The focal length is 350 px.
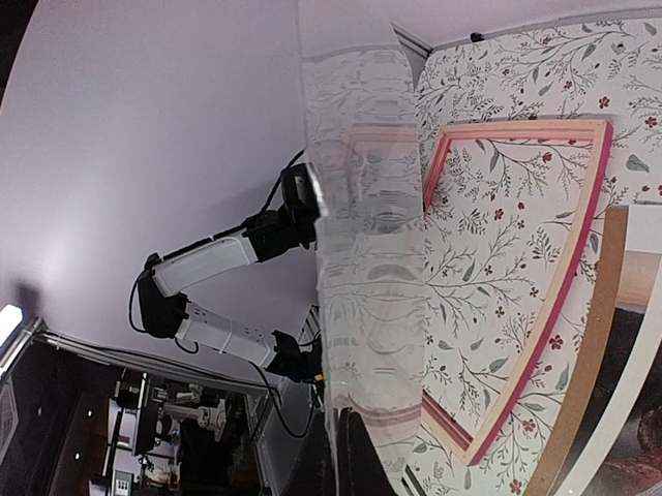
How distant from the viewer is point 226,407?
1432 mm

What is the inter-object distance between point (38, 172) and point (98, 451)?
5.092m

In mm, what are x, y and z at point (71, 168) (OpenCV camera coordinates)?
(-586, -173, 627)

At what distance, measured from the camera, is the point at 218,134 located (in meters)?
0.718

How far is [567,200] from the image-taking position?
1.149 feet

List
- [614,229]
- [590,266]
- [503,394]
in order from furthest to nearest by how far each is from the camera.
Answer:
1. [503,394]
2. [590,266]
3. [614,229]

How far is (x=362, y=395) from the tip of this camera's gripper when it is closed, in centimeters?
1.2

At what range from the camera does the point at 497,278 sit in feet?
1.392

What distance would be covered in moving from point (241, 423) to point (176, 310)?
39.16 inches

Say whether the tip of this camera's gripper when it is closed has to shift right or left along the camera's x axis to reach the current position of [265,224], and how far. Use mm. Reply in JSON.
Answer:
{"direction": "left", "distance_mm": 109}

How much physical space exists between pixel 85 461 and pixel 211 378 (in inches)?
188.79

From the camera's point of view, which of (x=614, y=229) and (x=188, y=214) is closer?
(x=614, y=229)

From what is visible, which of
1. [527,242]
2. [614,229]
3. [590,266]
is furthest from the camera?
[527,242]

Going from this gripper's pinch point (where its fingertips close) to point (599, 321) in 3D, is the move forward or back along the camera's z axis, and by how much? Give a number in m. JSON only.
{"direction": "forward", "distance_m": 0.182}

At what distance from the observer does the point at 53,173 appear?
2.011ft

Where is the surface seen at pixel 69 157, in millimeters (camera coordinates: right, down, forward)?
(-587, -198, 617)

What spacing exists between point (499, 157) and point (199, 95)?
1.981 ft

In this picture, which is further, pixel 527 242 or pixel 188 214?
pixel 188 214

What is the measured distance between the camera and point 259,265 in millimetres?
841

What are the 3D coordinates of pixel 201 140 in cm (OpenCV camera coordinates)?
(-28.8, -23.1, 70.9)

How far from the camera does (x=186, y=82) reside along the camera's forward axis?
65.6cm

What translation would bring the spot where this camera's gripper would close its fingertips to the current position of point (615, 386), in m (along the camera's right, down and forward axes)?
(0.262, 0.079, 0.143)

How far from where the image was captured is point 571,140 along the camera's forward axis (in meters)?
0.357

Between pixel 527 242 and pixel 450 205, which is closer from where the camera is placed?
pixel 527 242

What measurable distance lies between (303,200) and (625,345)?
1.553 ft

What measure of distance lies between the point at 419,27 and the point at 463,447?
81.7 cm

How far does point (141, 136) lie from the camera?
26.08 inches
